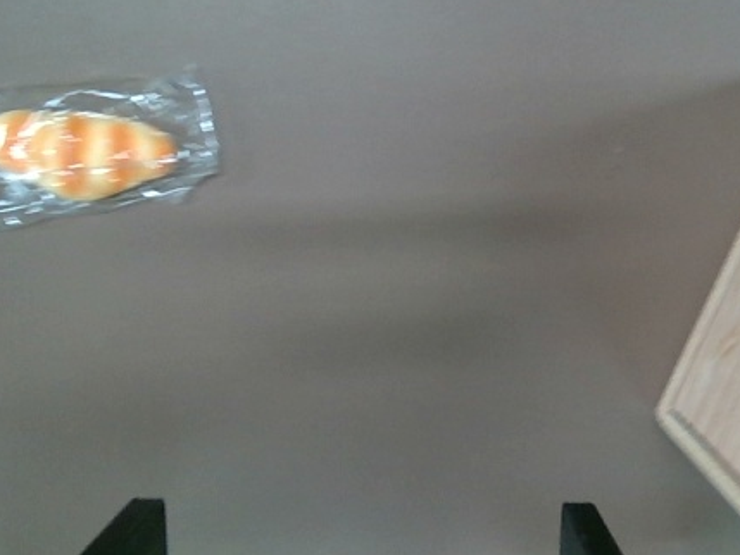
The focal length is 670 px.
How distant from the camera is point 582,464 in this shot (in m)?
0.63

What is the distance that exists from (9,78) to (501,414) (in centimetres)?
46.8

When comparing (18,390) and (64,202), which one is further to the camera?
(18,390)

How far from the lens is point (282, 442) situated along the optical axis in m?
0.58

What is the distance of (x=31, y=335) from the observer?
1.730ft

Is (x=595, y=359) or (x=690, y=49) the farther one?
(x=595, y=359)

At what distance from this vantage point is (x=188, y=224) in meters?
0.52

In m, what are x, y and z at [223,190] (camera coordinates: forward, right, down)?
(0.510, -0.110, -0.066)

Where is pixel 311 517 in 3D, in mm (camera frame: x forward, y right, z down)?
(607, -52, 216)

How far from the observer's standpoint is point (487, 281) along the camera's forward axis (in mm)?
557

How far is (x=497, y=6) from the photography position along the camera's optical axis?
0.49 meters

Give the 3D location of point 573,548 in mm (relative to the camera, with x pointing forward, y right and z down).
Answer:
(134, 41, 55)

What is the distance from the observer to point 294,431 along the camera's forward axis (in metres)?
0.58

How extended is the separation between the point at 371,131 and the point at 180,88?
5.57 inches

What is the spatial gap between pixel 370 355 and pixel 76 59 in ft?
1.03

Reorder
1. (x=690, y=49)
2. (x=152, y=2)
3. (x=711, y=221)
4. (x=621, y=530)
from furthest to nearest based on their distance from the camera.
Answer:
(x=621, y=530), (x=711, y=221), (x=690, y=49), (x=152, y=2)

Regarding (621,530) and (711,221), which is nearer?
(711,221)

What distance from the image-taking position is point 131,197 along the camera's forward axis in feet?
1.63

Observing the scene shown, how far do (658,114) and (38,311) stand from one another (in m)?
0.51

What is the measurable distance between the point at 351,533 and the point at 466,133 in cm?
37.3

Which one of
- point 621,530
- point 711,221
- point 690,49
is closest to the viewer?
point 690,49

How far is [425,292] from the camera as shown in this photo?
554 mm

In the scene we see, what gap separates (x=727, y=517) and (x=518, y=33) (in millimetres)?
528
